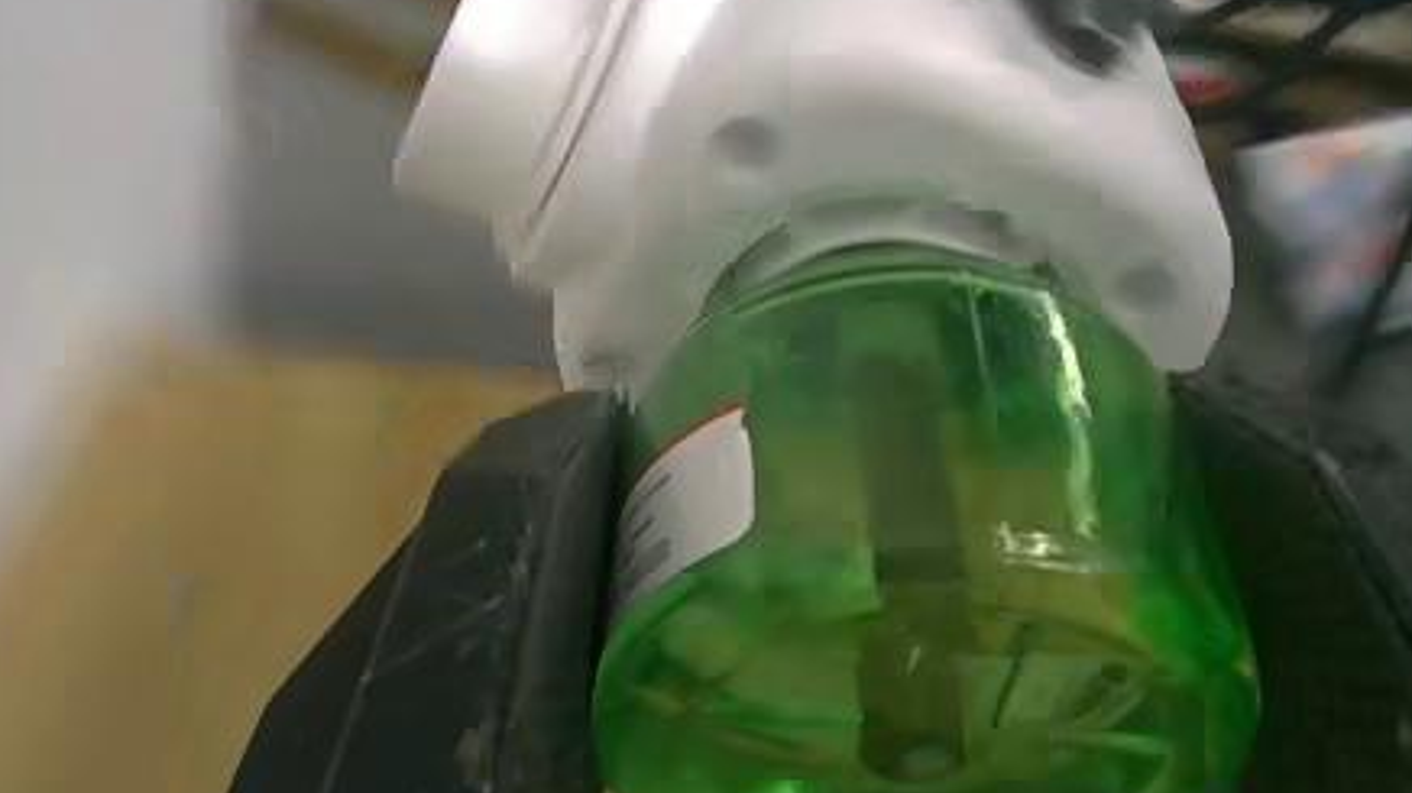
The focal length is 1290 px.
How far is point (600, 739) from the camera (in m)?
0.077
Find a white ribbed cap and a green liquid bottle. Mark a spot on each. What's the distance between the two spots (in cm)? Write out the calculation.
White ribbed cap: at (500, 101), depth ≈ 9.8 cm
Green liquid bottle: at (931, 652), depth ≈ 7.1 cm
Offset in the image plane ≈ 4.5 cm
Depth offset = 9.8 − 7.1 = 2.7 cm
Distance = √(offset in the image plane² + depth offset²) = √(4.5² + 2.7²) = 5.2 cm
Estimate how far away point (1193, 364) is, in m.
0.102
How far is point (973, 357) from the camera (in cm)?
8.0
